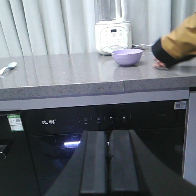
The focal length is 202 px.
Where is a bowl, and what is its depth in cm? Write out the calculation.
Location: (127, 56)
Endpoints: (113, 58), (141, 56)
Apparent span = √((141 − 113)² + (58 − 56)²) = 28 px
Real span ≈ 11.5 cm
Distance = focal length × real span ÷ apparent span = 202 × 11.5 ÷ 28 = 83.0 cm
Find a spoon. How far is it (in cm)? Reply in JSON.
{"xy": [9, 66], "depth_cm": 94.5}
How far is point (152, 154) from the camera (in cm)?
9.4
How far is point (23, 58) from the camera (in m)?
1.21
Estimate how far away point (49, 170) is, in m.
0.82
